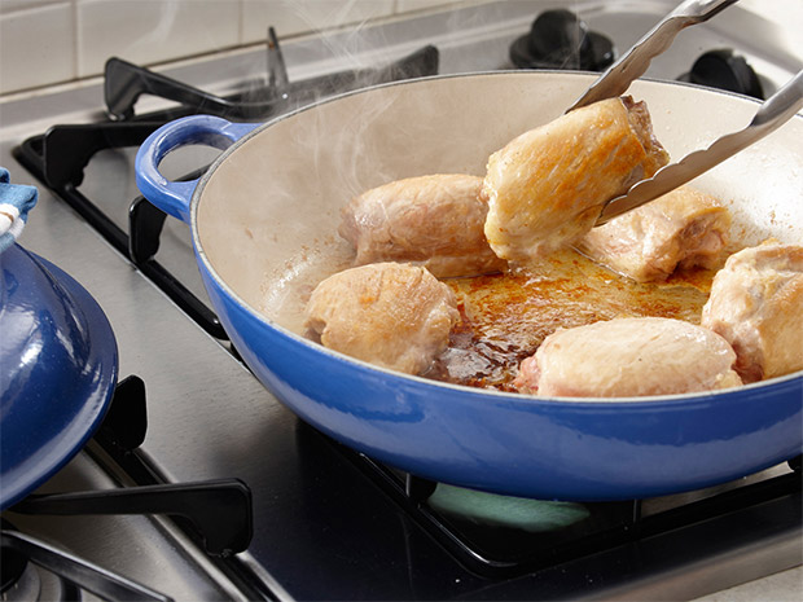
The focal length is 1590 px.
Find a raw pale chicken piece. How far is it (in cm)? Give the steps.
Position in the image: (630, 359)
Edges: (521, 367), (733, 354)
Size in the image = sqrt((733 - 521)^2 + (367 - 354)^2) = 212 px
Physical size: about 9.1 cm
Depth = focal length * physical size / size in the image = 1590 * 9.1 / 212 = 68.2 cm
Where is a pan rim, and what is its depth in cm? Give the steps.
Position in the image: (422, 381)
Edges: (194, 194), (801, 370)
Size in the image = sqrt((801 - 194)^2 + (370 - 194)^2) = 632 px
Physical size: about 24.6 cm
Depth = focal length * physical size / size in the image = 1590 * 24.6 / 632 = 61.9 cm
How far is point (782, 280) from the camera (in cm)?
73.6
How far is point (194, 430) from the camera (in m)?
0.75
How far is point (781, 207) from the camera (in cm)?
87.3
